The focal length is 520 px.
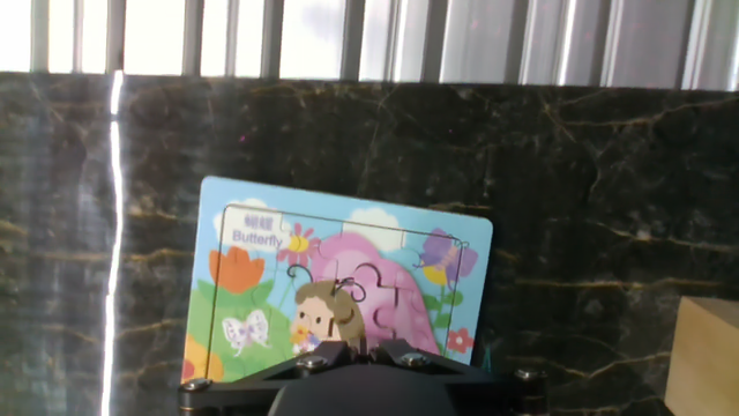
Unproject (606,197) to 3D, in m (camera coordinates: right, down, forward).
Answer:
(0.114, -0.003, 0.256)

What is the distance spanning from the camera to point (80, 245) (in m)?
0.276

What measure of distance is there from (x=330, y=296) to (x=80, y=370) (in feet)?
0.480

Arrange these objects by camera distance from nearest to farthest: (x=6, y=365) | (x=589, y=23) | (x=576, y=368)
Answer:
(x=589, y=23) → (x=576, y=368) → (x=6, y=365)

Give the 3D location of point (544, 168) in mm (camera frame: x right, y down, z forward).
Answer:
(84, -17, 256)

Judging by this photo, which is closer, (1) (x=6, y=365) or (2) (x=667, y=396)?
(2) (x=667, y=396)

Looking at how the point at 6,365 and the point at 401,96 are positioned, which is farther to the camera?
the point at 6,365

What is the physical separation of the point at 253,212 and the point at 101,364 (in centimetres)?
12.2

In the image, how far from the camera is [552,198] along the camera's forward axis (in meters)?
0.258

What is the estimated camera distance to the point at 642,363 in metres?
0.266

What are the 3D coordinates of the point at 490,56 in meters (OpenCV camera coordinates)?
(0.057, -0.071, 0.253)

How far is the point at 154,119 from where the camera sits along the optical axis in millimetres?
265

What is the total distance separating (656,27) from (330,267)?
0.194 metres

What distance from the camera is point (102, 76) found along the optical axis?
0.264m

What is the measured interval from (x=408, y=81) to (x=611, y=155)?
105 mm

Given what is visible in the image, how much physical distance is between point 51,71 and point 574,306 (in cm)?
29.0

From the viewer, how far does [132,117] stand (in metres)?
0.266

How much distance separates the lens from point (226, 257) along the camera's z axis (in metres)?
0.267

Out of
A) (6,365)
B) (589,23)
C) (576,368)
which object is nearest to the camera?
(589,23)

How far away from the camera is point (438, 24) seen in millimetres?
252

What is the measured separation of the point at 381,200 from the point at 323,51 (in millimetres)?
79

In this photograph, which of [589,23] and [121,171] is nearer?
[589,23]

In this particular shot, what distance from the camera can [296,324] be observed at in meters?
0.270
